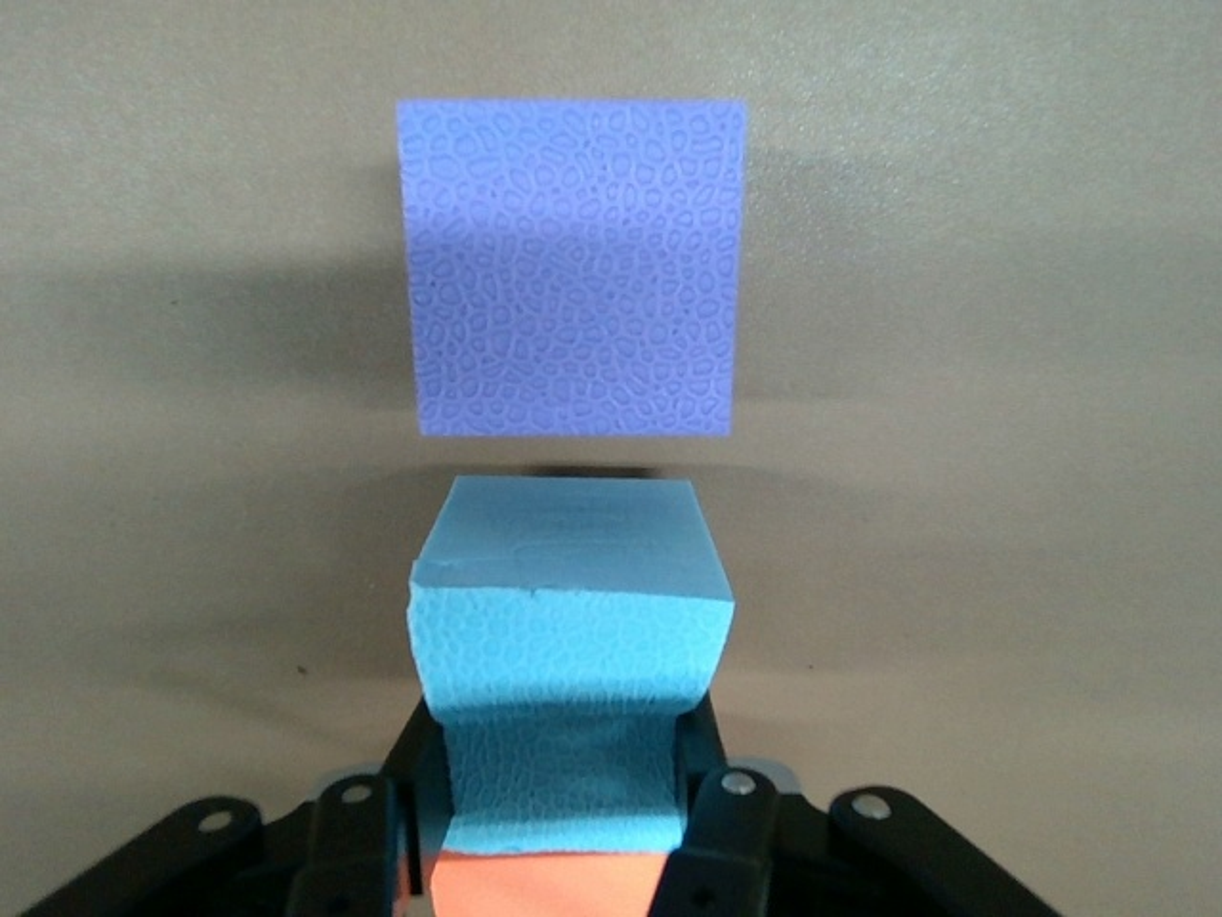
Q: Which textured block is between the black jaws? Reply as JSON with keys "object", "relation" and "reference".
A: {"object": "light blue block", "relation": "between", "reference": "black jaws"}
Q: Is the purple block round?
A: No, its visible face is square.
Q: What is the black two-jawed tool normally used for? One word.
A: Gripping
Q: Depth to the purple block @ x=568, y=270, please. In cm, please.
A: Its depth is about 13.1 centimeters.
